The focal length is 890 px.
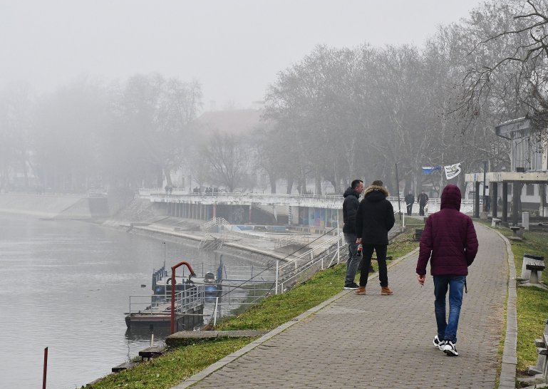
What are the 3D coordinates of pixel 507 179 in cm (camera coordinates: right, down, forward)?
(1214, -76, 4629)

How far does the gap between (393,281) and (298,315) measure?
15.6 feet

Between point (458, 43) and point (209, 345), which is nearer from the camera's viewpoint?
point (209, 345)

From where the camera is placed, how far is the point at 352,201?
17.0m

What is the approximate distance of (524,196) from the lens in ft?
229

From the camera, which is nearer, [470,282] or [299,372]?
[299,372]

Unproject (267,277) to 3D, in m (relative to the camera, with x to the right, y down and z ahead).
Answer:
(-0.40, 5.12, 54.96)

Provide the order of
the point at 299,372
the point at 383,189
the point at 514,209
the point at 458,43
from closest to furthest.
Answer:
the point at 299,372
the point at 383,189
the point at 514,209
the point at 458,43

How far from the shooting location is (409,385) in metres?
8.69

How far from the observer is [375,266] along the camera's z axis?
21640mm

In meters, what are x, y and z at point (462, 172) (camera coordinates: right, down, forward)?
(13.54, -1.62, 64.13)

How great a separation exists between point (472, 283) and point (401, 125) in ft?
180

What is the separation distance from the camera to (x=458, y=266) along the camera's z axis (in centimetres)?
1032

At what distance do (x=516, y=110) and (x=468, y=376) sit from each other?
16.9 metres

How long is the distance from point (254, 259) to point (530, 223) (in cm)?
2461

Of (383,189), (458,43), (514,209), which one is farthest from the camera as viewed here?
(458,43)

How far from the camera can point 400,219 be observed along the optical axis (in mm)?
47033

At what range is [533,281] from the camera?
1817 cm

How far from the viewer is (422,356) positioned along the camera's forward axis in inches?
398

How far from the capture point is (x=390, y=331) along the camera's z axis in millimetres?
11788

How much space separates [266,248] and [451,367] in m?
60.2

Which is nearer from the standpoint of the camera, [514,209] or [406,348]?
[406,348]

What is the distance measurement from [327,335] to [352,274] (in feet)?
16.4
